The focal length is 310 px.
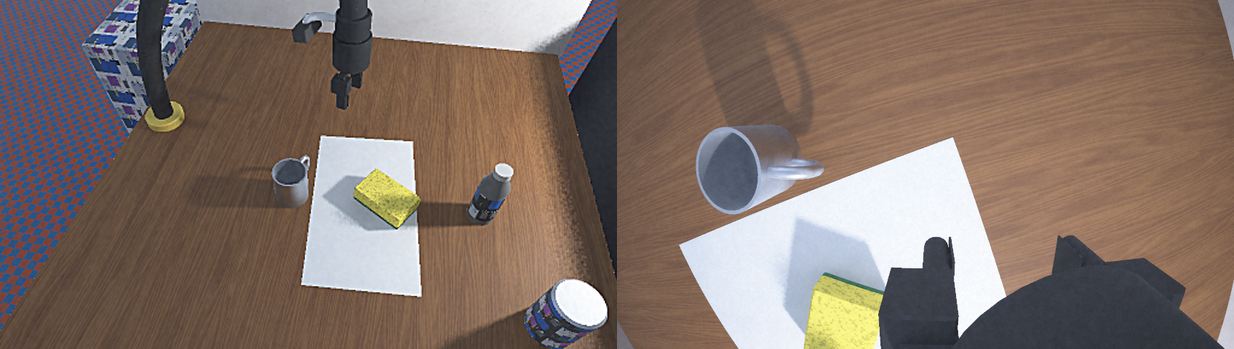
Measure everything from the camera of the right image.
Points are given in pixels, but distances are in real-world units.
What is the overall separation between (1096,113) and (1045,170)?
79 millimetres

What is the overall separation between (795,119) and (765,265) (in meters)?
0.164

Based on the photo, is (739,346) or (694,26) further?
(739,346)

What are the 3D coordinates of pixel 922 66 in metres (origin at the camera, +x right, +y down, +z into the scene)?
(-0.002, -0.096, 0.260)

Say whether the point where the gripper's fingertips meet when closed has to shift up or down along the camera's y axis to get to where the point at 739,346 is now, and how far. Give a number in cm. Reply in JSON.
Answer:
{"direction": "down", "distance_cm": 19.3}

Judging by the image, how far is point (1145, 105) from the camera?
0.854ft

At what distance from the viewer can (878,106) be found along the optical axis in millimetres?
267

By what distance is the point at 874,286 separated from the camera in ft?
0.976

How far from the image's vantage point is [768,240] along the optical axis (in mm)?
292

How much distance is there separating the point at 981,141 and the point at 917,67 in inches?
3.44

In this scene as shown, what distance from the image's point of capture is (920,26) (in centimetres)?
25.4

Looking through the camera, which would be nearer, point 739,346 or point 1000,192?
point 1000,192

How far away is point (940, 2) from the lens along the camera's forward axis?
0.819 ft

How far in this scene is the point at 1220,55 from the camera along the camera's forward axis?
0.243 meters

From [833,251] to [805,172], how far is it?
10.9 centimetres

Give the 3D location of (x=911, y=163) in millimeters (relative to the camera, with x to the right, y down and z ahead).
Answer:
(-12, -10, 275)

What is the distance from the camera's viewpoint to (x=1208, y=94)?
254 millimetres

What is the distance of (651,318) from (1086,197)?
0.666 metres

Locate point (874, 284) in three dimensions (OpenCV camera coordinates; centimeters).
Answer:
(-5.3, 11.3, 29.7)

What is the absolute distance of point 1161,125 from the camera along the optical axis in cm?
26.3

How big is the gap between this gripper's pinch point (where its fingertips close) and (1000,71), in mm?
174

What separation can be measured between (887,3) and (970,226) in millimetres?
223

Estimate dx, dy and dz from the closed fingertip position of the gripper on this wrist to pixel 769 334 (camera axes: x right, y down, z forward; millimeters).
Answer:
(-240, 158, 159)

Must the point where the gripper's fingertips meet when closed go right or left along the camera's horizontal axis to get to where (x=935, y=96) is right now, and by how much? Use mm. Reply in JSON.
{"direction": "left", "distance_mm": 34}
